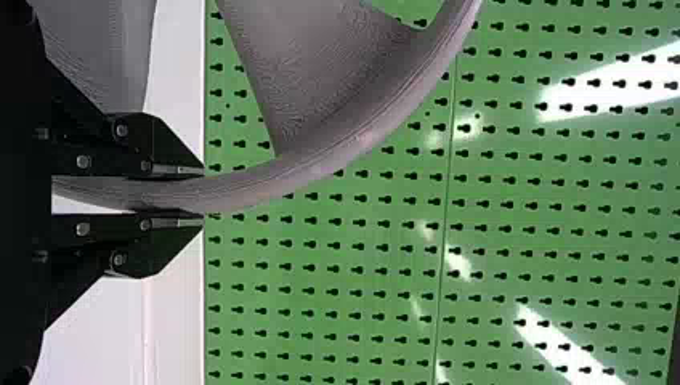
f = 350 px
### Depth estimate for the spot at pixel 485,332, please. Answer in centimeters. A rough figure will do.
73 centimeters.

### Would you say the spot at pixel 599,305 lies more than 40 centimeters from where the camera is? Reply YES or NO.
YES.

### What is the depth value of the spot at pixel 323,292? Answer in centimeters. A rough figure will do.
73 centimeters.

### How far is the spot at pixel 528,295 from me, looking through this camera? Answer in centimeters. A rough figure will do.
72 centimeters.

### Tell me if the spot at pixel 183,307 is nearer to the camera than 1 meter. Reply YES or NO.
YES.

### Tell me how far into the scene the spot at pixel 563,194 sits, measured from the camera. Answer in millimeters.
701 millimeters.

